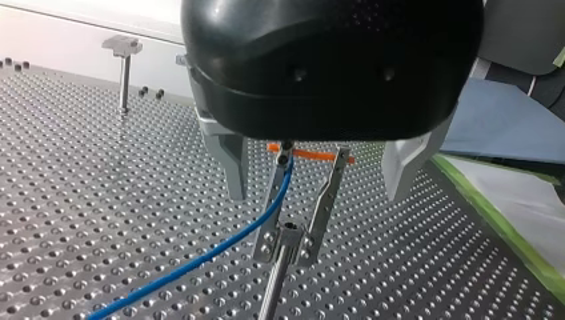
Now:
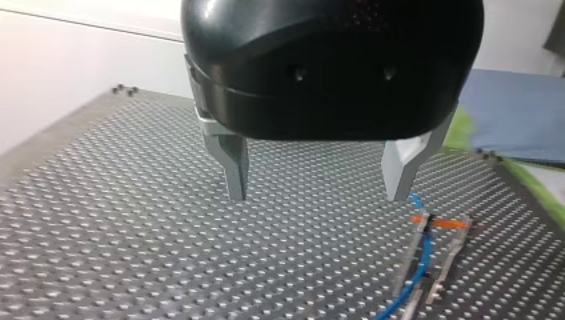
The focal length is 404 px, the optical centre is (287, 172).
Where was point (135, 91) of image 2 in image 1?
[25, 66]
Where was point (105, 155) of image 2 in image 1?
out of view
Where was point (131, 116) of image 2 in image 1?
[12, 89]
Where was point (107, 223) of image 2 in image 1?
out of view
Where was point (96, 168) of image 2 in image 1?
out of view
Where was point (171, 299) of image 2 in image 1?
out of view
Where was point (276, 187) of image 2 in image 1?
[175, 166]
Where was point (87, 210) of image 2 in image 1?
out of view
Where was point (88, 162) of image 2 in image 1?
out of view
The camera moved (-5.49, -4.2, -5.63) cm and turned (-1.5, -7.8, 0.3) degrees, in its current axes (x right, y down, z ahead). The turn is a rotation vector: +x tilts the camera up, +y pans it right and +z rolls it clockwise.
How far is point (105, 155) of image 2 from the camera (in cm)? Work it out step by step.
Same point in image 1: out of view, so can't triangulate
Depth by eye ≈ 57.3 cm
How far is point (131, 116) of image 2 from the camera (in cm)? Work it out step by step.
Same point in image 1: (12, 89)
Lens distortion: small
Corrected for the turn = (12, 89) rotated by (1.5, 7.8, -0.3) degrees = (84, 86)
Shift in x = 84 - 131 = -47 px
Pixels from centre = 84 - 287 = -203 px
Depth = (focal length × move right - pixels from centre × move ahead) / shift = (404 × (-5.49) - (-203) × (-5.63)) / (-47) = (-2217.96 - 1142.89) / (-47) = -3360.85 / (-47) = 71.5 cm
